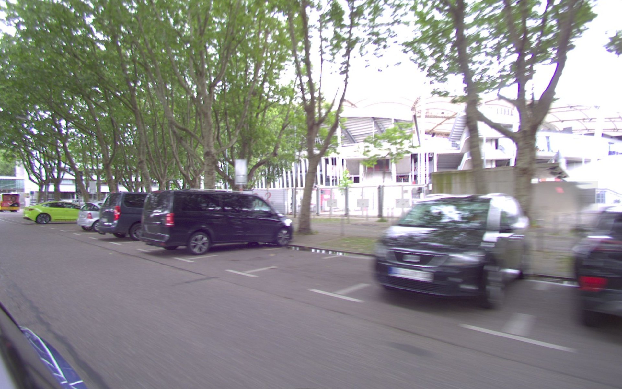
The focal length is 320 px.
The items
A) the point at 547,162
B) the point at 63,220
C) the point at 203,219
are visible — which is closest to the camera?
the point at 203,219

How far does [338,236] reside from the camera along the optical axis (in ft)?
45.0

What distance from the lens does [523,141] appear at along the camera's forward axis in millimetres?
14286

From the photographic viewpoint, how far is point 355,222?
64.4 ft

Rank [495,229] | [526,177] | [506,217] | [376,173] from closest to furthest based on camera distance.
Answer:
[495,229] < [506,217] < [526,177] < [376,173]

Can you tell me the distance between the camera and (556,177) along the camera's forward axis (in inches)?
953

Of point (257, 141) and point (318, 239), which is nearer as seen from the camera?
point (318, 239)

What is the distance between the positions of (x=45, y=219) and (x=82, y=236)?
10963 mm

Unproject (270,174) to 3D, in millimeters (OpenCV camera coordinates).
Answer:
(-8614, -4406, 79102)

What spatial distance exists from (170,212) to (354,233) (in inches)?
329

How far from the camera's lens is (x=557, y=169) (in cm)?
2029

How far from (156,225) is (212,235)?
157 cm

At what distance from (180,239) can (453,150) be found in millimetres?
77802

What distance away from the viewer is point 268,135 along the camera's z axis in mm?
25196

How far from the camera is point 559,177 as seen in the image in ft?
78.9

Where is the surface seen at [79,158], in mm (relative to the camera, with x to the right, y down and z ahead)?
(-34579, -5181, 49357)

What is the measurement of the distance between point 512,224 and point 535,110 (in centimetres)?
1213

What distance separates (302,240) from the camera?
12762mm

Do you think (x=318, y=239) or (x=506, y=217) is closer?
(x=506, y=217)

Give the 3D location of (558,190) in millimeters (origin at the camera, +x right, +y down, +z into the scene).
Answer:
(20555, -215, 26302)

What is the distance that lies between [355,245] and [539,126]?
9.95 meters

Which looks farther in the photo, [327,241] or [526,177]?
[526,177]

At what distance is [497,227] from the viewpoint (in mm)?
5882
